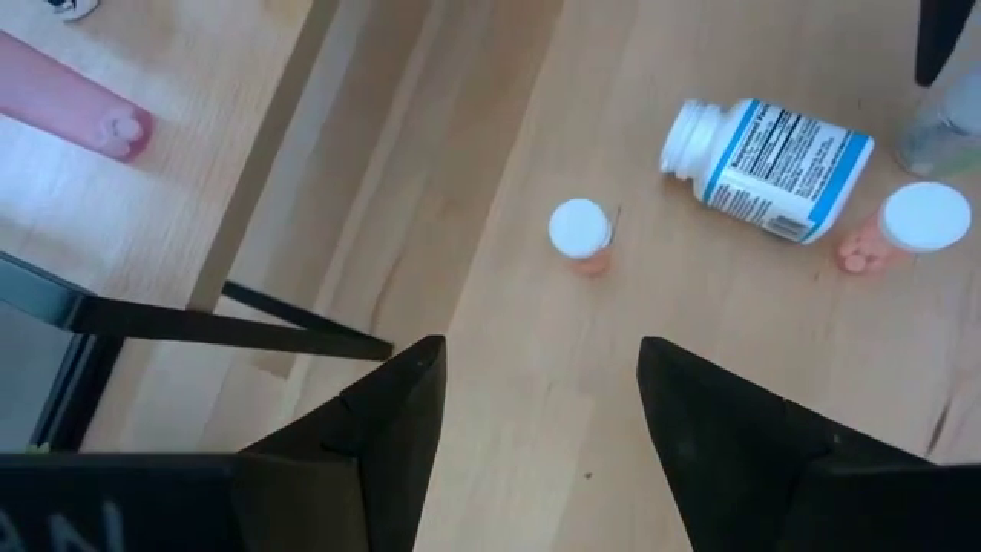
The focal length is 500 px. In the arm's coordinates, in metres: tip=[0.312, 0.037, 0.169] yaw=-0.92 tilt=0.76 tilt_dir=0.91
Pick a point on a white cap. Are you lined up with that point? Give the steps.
White cap: at (580, 235)
Going straight down, the gripper lands at: (593, 430)
Offset right in the picture ~ 0.006 m (measured parallel to the ground, though from here the point appears left of the landing spot)
Offset up in the picture ~ 0.077 m
Picture right, in the arm's axes = (cos(yaw), sin(yaw)) = (cos(-0.92), sin(-0.92)) = (0.606, -0.796)
Picture up, in the arm's axes = (-sin(yaw), cos(yaw)) = (0.796, 0.606)
Move = offset right * picture right + offset up * picture up = 0.006 * (0.606, -0.796) + 0.077 * (0.796, 0.606) = (0.065, 0.042) m
Target = tip + move = (0.312, 0.037) + (0.065, 0.042) = (0.377, 0.079) m
Distance to move = sqrt(0.065**2 + 0.042**2) = 0.077 m
Lined up (within 0.02 m)? 0.077 >= 0.02, so no
